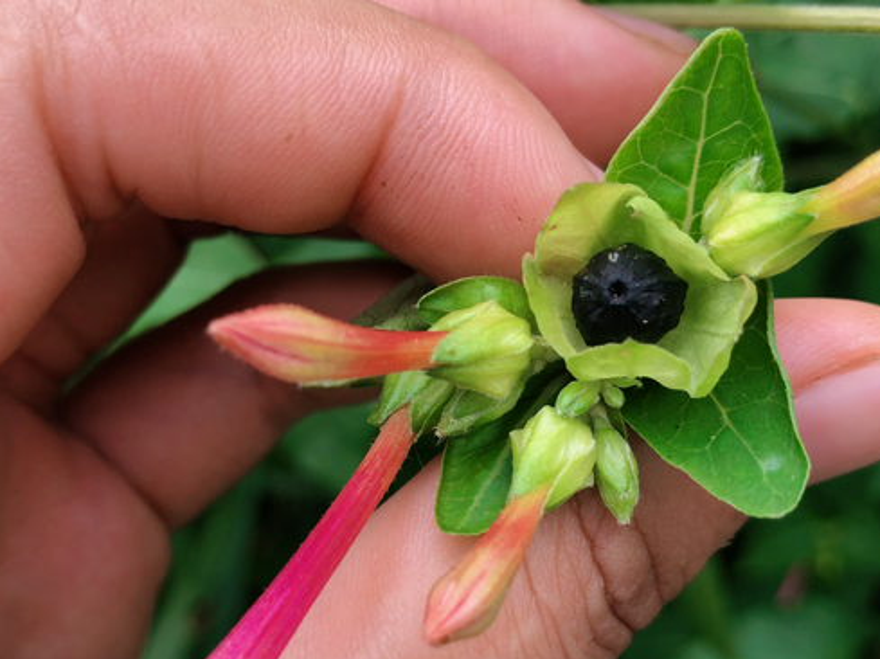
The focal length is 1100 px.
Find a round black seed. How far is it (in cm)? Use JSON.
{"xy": [627, 297], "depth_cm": 8.3}
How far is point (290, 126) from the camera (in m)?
0.109
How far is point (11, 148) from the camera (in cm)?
9.9
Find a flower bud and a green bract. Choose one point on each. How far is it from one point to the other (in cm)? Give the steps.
Flower bud: at (819, 209), depth ≈ 7.9 cm
Green bract: at (663, 238), depth ≈ 8.5 cm
Offset across the image ≈ 1.1 cm
Depth offset = 8.5 - 7.9 = 0.6 cm
Distance = sqrt(offset across the image^2 + depth offset^2) = sqrt(1.1^2 + 0.6^2) = 1.3 cm
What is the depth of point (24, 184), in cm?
10.1
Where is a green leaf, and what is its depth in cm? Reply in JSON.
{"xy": [733, 425], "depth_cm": 8.6}
